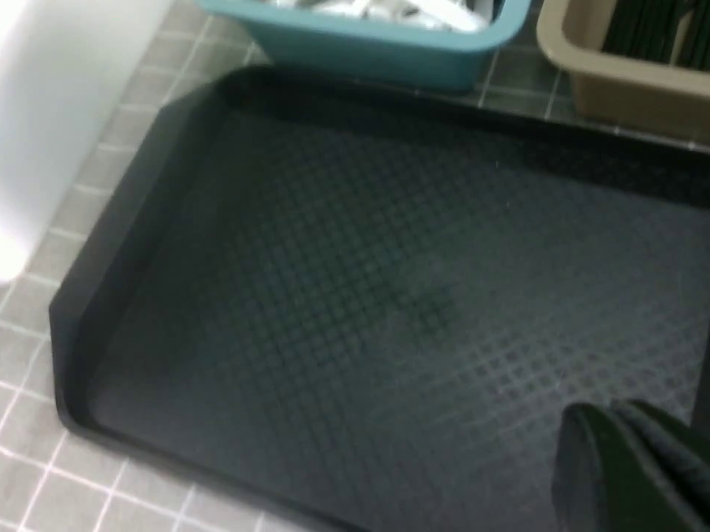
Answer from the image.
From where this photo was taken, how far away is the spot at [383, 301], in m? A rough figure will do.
0.44 m

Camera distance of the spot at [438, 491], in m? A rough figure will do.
0.39 m

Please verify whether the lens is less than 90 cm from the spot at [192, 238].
Yes

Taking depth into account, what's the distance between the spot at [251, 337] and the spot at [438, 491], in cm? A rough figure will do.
15 cm

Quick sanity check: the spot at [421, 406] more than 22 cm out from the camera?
Yes

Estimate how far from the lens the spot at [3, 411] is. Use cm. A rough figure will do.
45 cm

